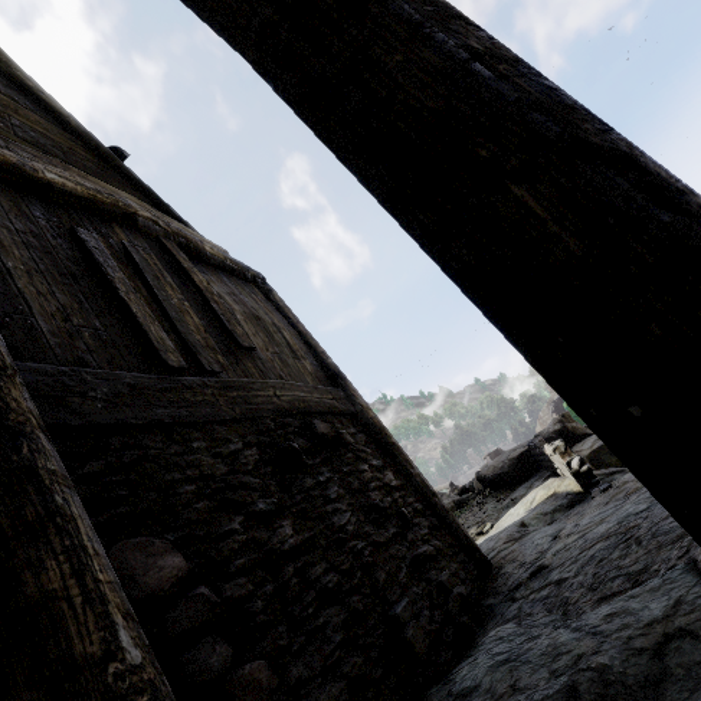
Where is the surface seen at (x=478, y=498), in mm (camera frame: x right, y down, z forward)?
(4285, 4937, 15176)

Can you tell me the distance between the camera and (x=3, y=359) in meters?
2.03

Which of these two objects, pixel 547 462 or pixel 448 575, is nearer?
pixel 448 575

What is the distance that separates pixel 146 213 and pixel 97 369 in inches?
106

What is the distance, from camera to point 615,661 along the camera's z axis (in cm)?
207

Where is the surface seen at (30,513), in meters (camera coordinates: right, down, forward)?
(-1.08, 0.55, 1.61)

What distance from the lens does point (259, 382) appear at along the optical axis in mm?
4484

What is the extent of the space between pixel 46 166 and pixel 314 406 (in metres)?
3.45

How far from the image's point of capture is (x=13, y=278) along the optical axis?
2.97 metres

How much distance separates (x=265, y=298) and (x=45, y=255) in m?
3.47

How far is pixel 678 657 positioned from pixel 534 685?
67 centimetres

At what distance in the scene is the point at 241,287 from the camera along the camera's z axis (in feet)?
20.4

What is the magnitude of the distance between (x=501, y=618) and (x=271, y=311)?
447cm

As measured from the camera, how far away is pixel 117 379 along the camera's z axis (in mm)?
2928

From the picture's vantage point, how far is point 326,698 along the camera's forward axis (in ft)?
8.02

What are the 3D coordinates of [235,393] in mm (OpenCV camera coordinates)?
(-976, 368, 3972)

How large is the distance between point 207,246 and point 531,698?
5.53 m

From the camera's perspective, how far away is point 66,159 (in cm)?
501

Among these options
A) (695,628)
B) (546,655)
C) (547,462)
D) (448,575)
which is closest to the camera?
(695,628)

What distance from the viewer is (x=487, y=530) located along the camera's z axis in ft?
31.7

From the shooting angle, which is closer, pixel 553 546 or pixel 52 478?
pixel 52 478

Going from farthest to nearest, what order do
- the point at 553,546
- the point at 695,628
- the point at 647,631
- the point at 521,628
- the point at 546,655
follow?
the point at 553,546
the point at 521,628
the point at 546,655
the point at 647,631
the point at 695,628

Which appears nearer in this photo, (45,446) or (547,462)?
(45,446)
